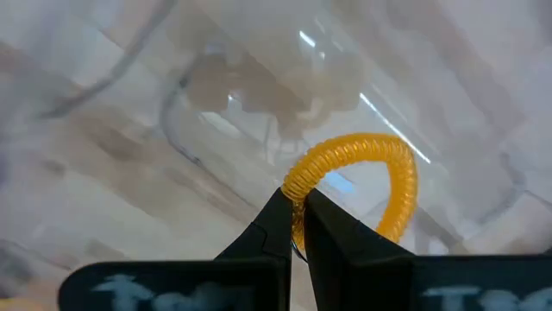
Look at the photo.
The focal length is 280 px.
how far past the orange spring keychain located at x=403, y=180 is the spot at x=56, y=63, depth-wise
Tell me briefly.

I'd say 4.6 cm.

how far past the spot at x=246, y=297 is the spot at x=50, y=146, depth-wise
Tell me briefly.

I'd say 13.7 cm.

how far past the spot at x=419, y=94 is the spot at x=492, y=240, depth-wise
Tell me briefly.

I'd say 4.8 cm.

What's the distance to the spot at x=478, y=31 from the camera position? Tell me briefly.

15.6 cm.

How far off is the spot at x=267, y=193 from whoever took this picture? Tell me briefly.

Its depth is about 19.4 cm.

